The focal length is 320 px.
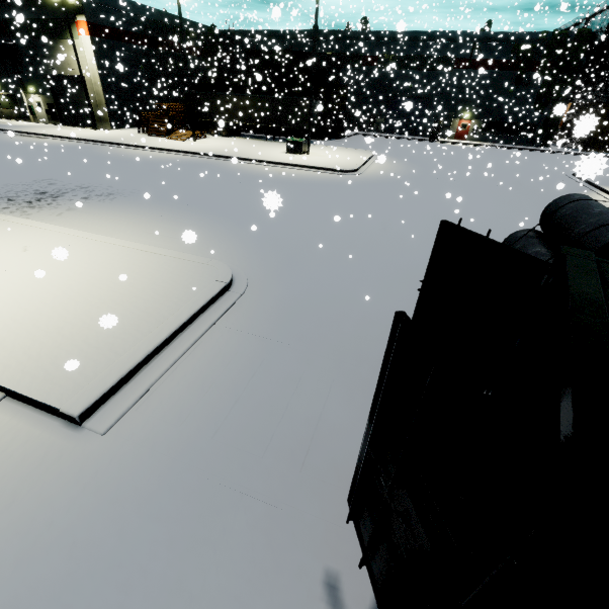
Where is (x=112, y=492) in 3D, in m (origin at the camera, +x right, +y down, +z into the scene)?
(-2.45, 2.40, 4.11)

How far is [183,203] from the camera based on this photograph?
46.9 feet

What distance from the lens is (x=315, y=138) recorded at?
36.6m

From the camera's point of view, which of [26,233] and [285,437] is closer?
[285,437]

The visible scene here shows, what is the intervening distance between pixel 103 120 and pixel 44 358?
36.6 meters

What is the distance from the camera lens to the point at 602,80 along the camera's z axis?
39.0m

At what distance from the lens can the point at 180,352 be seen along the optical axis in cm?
622

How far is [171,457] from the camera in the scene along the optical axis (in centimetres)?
454

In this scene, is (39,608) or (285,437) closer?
(39,608)

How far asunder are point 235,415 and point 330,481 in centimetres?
177

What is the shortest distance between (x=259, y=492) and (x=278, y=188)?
625 inches

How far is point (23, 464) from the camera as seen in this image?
4326 mm

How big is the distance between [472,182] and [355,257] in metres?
15.9

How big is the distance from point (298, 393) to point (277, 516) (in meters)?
1.99

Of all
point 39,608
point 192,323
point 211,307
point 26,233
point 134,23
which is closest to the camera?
point 39,608

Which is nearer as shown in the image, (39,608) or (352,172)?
(39,608)

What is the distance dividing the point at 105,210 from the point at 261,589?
1398 cm

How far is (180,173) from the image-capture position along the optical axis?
19.2m

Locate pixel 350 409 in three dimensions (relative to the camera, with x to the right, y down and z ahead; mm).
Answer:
(767, 1757, 5454)

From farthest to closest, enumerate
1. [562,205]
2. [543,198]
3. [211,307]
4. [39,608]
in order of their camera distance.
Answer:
[543,198] > [211,307] > [562,205] > [39,608]

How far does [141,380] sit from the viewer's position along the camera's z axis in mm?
5575

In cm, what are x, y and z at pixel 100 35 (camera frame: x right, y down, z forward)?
(-1895, -2493, 2960)

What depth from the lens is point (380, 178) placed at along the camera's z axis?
21.1 m
